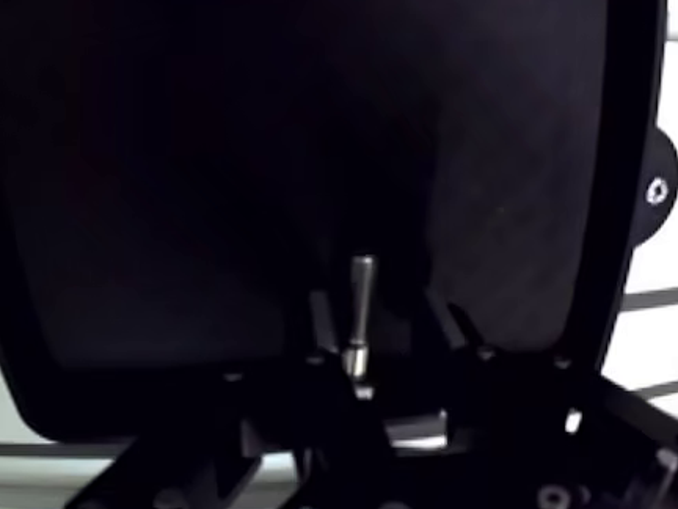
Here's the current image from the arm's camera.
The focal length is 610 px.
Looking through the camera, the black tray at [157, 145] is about 15.1cm away.
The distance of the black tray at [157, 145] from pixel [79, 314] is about 6.3cm.
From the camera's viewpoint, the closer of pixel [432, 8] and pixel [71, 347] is pixel [432, 8].
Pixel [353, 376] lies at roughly 18.5cm from the camera.
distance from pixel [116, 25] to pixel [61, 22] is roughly 1.4cm
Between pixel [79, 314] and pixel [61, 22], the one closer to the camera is pixel [61, 22].
